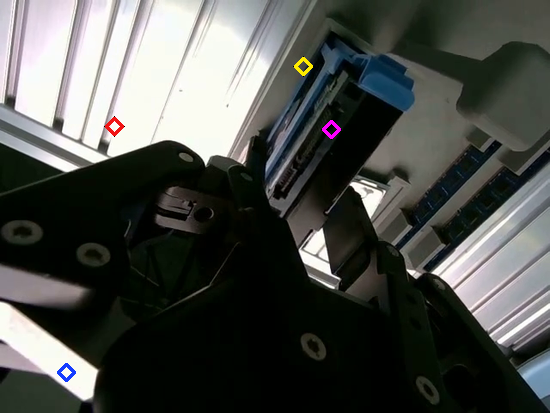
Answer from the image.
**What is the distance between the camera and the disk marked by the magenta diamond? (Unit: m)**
roughly 0.116 metres

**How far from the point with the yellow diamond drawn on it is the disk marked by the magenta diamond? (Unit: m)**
roughly 0.139 metres

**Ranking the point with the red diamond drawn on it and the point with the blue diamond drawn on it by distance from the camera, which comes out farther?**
the point with the red diamond drawn on it

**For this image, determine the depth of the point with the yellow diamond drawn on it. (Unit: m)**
roughly 0.236 metres

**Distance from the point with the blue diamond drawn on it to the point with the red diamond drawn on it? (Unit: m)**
roughly 0.258 metres

